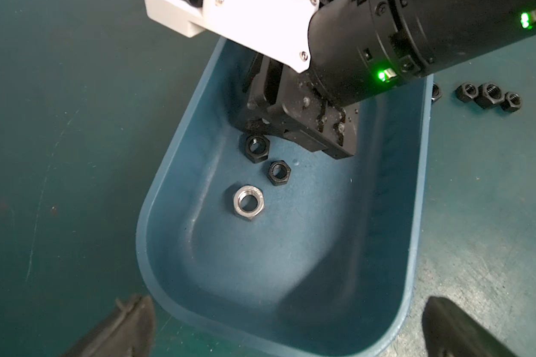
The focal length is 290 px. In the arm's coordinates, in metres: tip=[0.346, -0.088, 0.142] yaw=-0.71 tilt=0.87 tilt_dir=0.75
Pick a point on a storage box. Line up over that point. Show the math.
Storage box: pixel (305, 244)
Where the gripper would land: (267, 295)
Error right in the image ≈ 0.029 m
Error up in the image ≈ 0.034 m
Image right, in the arm's axes = (cos(yaw), sin(yaw)) = (cos(-0.71), sin(-0.71)) = (0.758, -0.652)
Image up, in the arm's axes = (-sin(yaw), cos(yaw)) = (0.652, 0.758)
Move = error right * image right + error up * image up = 0.029 * (0.758, -0.652) + 0.034 * (0.652, 0.758) = (0.044, 0.007) m
Target = tip + move = (0.346, -0.088) + (0.044, 0.007) = (0.390, -0.081) m
Length of the move = sqrt(0.044^2 + 0.007^2) = 0.045 m
Already lined up (within 0.02 m)? 0.045 >= 0.02, so no
